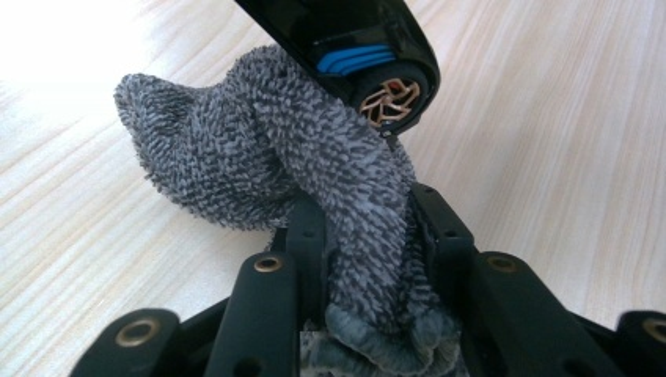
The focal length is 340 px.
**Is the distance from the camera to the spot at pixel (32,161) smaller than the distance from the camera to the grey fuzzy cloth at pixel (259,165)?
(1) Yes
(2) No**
2

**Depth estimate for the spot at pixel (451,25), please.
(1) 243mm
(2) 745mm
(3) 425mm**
1

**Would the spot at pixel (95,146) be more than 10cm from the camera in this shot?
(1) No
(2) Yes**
2

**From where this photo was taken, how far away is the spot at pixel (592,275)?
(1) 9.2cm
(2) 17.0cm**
2

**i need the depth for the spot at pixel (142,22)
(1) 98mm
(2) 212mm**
2

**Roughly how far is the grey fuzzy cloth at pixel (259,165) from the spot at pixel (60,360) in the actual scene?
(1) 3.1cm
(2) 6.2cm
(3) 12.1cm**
3

